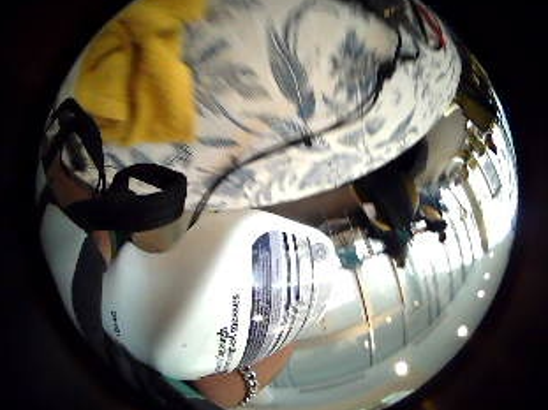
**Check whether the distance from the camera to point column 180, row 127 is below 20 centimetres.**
yes

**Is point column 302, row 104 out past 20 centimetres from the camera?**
no

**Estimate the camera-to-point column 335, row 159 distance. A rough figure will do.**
~19 centimetres

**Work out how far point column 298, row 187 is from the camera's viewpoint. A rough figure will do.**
~25 centimetres

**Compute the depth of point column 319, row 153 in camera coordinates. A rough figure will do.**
~18 centimetres

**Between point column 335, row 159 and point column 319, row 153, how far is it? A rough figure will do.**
~4 centimetres

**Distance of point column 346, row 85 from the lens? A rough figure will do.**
~9 centimetres

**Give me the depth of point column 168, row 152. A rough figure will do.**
~13 centimetres

